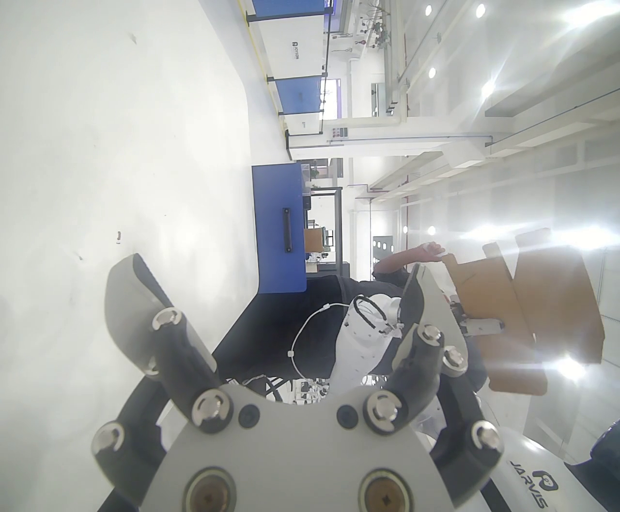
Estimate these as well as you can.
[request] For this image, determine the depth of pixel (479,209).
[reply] 5736 millimeters.
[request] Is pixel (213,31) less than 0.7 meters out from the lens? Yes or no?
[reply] yes
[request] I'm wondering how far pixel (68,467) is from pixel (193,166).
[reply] Best guess: 356 millimeters.
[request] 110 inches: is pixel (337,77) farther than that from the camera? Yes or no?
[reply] yes
